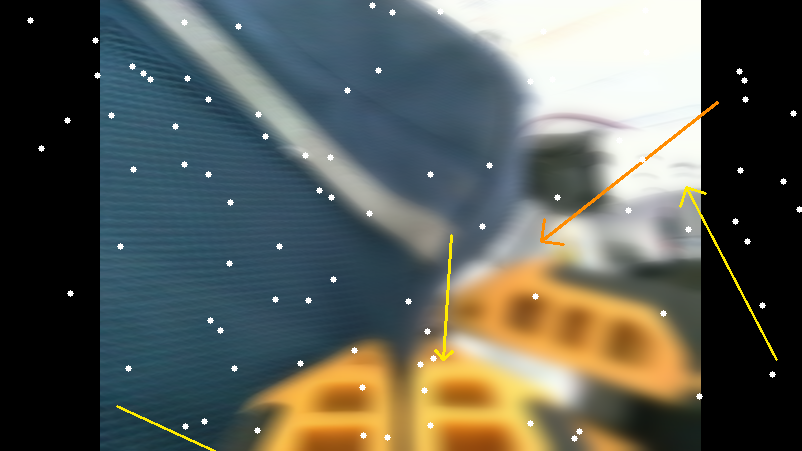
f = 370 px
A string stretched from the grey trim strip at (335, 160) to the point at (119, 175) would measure 5.5 centimeters.
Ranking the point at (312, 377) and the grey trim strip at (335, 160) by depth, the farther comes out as the grey trim strip at (335, 160).
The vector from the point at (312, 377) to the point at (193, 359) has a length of 3.8 centimeters.
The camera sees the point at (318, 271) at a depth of 10.5 centimeters.
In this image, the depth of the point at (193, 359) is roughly 9.0 centimeters.
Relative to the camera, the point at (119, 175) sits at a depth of 9.1 centimeters.
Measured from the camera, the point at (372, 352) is 8.3 centimeters away.
